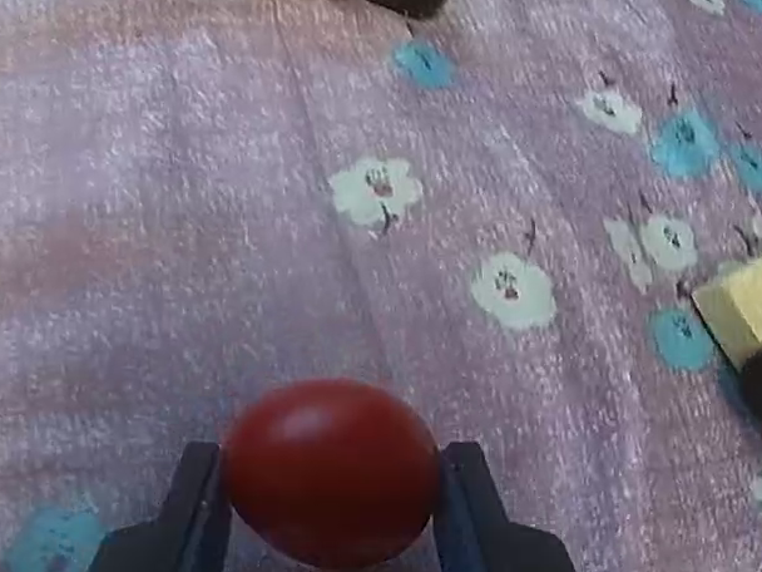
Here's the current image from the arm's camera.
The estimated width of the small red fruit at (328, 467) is 31 millimeters.
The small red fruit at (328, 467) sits 105 millimeters from the camera.
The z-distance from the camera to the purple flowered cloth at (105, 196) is 162 millimeters.
